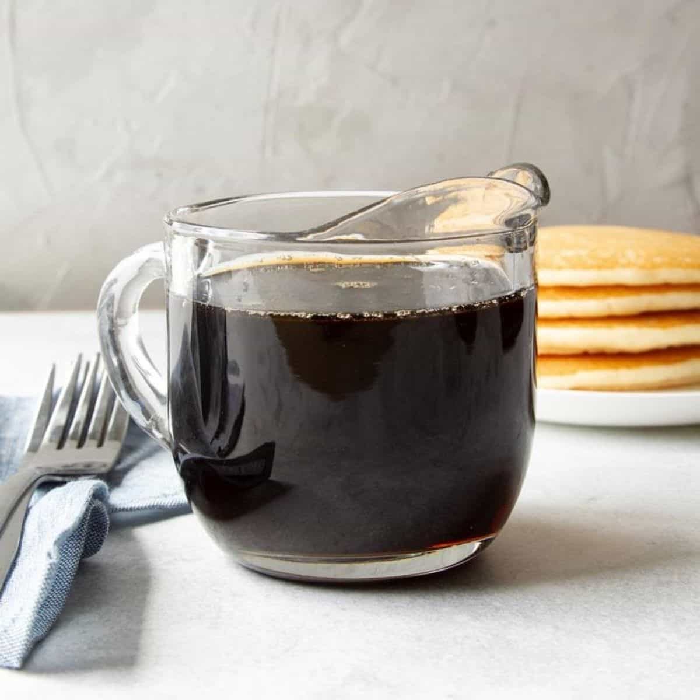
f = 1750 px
Quick one: depth of the dark syrup? Round it.
about 40cm

From where this photo was taken, how far away is the glass pitcher handle at column 129, row 340? Round it.
about 45cm

By what amount is point column 612, row 440 deeper than the glass rim at column 297, row 235? Round it.
about 16cm

The glass pitcher or the fork tine at column 62, row 409: which one is farther away from the camera?
the fork tine

